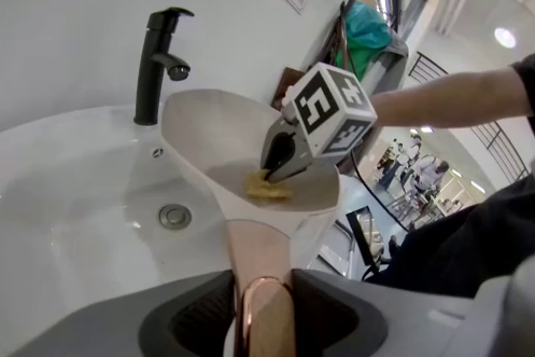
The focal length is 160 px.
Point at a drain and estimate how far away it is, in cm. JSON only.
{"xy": [174, 216], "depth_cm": 28.3}
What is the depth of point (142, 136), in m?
0.23
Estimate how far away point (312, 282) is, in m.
0.07
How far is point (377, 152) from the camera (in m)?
2.45
